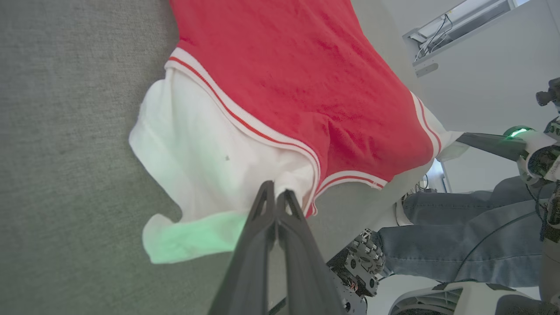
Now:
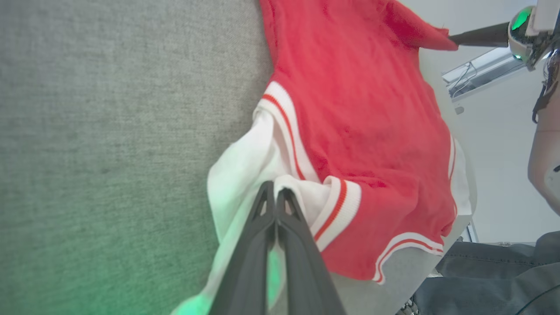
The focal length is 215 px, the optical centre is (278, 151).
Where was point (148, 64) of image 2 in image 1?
[103, 71]
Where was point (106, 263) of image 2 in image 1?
[93, 199]
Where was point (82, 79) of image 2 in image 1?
[60, 87]
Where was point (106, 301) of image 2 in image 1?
[96, 221]
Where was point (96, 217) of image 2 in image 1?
[83, 172]
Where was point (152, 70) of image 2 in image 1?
[106, 75]
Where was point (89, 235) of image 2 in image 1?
[81, 183]
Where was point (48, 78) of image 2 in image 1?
[39, 89]
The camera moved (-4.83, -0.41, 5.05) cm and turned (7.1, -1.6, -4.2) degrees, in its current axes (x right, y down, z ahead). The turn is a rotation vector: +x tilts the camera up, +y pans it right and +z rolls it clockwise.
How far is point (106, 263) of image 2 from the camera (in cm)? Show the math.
Same point in image 1: (93, 199)
Lens distortion: too large to triangulate
Depth ~ 7.4 cm
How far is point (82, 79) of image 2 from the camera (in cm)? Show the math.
Same point in image 1: (60, 87)
Lens distortion: too large to triangulate
Depth ~ 8.1 cm
